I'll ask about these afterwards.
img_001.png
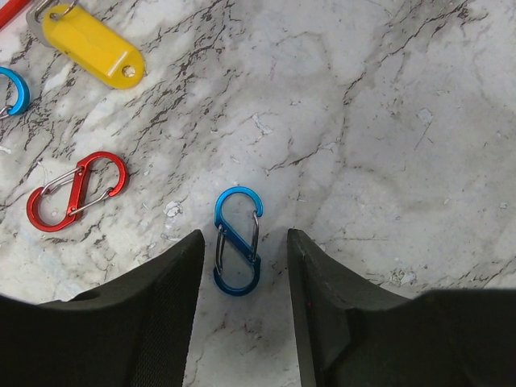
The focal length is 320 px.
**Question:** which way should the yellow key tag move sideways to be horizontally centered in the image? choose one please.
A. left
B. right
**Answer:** B

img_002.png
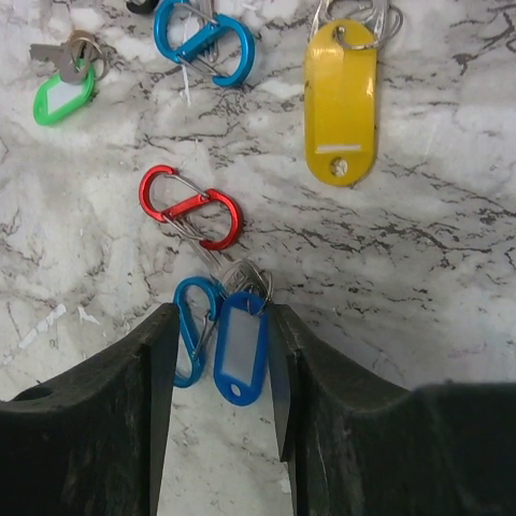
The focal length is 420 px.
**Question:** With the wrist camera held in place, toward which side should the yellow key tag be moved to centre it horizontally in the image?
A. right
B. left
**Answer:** B

